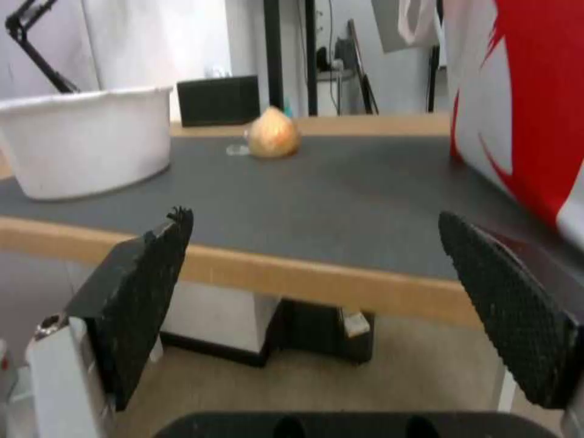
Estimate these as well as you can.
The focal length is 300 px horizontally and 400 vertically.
closest to lens, the surface at x=202, y=220 or the surface at x=42, y=207: the surface at x=202, y=220
distance camera to the surface at x=479, y=336: 124.2 cm
deeper object, the surface at x=284, y=379 vs the surface at x=532, y=356: the surface at x=284, y=379
closer to camera (the surface at x=467, y=339 vs the surface at x=238, y=36): the surface at x=238, y=36
direct distance the surface at x=42, y=207–the surface at x=284, y=379: 94.8 cm
